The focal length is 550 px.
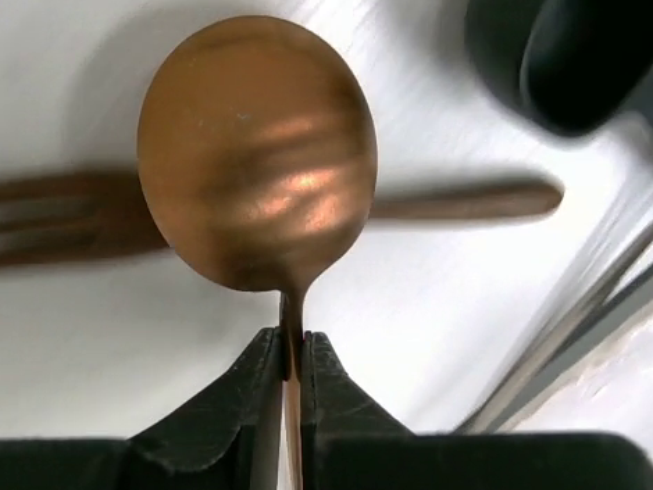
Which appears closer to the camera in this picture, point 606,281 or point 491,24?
point 491,24

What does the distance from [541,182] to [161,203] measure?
110 millimetres

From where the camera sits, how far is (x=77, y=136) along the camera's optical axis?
109 mm

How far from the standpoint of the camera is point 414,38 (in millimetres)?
124

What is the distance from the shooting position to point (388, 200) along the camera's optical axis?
0.144 meters

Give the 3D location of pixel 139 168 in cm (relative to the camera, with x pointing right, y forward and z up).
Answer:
(-3.9, 11.4, 1.6)

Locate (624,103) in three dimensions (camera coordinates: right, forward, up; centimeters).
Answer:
(6.6, 12.4, 3.1)

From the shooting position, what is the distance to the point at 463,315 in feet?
0.623

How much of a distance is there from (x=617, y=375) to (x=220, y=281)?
21.4 centimetres

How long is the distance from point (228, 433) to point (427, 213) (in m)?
0.090

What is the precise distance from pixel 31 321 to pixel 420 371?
0.131 m

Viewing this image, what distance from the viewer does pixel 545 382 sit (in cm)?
23.7

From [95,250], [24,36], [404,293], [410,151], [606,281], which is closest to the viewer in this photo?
[24,36]

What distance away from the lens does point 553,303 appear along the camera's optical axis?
0.206 meters

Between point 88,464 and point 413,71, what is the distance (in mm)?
116

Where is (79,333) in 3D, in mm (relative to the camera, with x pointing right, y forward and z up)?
(-63, 134, -23)

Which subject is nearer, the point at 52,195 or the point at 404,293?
the point at 52,195

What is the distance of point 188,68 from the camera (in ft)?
0.355

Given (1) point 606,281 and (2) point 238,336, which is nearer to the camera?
(2) point 238,336

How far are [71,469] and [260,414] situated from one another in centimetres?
5.7

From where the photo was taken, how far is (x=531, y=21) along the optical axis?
0.103 m

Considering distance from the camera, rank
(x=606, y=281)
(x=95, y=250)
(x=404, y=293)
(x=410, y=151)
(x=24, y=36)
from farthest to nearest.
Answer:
(x=606, y=281) > (x=404, y=293) > (x=410, y=151) > (x=95, y=250) > (x=24, y=36)

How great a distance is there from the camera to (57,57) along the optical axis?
0.100 m
